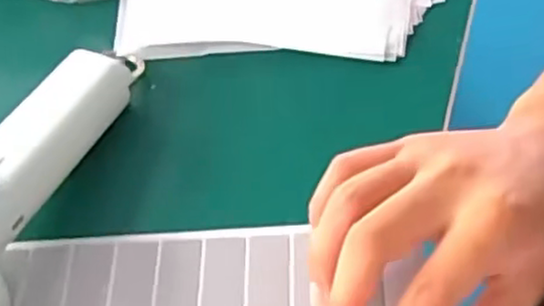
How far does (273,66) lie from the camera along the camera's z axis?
1.302 ft

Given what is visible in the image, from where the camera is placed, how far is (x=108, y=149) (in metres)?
0.379

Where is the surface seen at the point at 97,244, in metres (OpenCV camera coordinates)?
(-0.084, 0.044, 0.345)

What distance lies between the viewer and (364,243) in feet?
0.899

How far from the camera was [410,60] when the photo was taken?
0.394 m

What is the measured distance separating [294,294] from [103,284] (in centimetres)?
9.0

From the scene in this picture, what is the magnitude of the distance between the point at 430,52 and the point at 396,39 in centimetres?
2.1

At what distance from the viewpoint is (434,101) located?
0.381m

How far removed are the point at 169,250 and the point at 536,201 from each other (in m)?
0.169

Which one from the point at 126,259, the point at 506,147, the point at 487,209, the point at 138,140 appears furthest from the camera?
the point at 138,140

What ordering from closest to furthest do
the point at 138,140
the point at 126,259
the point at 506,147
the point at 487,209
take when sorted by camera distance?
the point at 487,209 → the point at 506,147 → the point at 126,259 → the point at 138,140

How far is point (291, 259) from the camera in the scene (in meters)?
0.334

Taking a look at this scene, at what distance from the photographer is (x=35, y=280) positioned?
1.118 feet

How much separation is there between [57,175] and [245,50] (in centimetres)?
12.7

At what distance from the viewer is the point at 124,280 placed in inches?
13.24

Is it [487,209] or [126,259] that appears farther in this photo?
[126,259]

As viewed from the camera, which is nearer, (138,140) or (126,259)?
(126,259)

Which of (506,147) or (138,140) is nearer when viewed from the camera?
(506,147)

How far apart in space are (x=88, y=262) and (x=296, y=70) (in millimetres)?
150

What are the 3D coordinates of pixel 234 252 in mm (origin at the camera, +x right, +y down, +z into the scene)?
(-18, 48, 338)

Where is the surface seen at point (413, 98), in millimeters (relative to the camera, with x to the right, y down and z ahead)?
(77, -30, 383)

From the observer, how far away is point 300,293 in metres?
0.325

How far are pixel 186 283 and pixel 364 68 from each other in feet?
0.501
